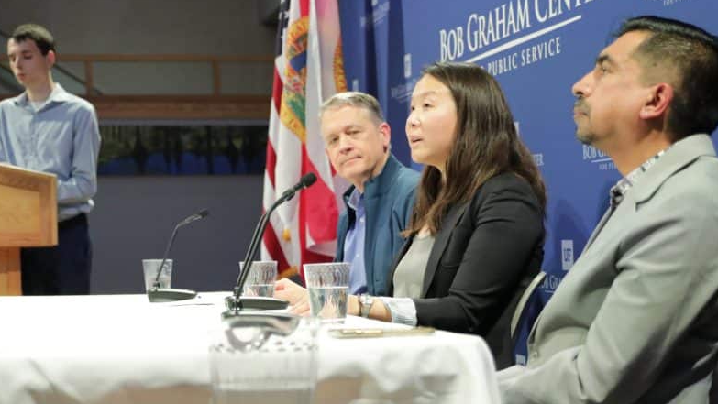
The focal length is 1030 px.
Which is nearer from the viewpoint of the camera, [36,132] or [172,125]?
[36,132]

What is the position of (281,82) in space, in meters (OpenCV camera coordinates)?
(-0.38, -0.59, 5.12)

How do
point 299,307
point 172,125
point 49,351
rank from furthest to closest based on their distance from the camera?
1. point 172,125
2. point 299,307
3. point 49,351

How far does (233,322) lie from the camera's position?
1237 millimetres

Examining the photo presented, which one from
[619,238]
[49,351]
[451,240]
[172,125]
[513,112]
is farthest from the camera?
[172,125]

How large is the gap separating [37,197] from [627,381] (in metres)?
2.45

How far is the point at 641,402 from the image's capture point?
1.79m

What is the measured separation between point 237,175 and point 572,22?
203 inches

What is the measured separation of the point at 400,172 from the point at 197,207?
498 cm

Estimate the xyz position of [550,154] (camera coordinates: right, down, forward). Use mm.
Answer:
(632, -157, 3426)

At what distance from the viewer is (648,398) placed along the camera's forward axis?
1.79 metres

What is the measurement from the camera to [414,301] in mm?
2377

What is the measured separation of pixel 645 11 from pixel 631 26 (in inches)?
34.7

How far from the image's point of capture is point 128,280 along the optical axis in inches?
315

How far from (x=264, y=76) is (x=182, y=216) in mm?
2878

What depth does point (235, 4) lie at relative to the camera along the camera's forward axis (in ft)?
36.7

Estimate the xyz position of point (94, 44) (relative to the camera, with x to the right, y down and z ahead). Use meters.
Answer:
(-2.77, -1.65, 10.79)

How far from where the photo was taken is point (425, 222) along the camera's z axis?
2.80m

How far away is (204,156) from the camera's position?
8.06 m

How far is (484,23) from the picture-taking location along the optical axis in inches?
156

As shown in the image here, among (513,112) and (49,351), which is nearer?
(49,351)

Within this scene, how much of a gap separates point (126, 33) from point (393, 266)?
8600mm

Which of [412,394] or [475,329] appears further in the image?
[475,329]
